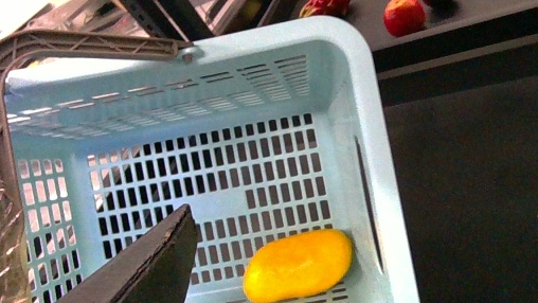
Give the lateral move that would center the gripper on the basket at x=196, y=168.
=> Left 0.160 meters.
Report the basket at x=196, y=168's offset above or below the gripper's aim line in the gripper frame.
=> Down 0.229 meters.
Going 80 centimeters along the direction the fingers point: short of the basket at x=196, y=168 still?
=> No.
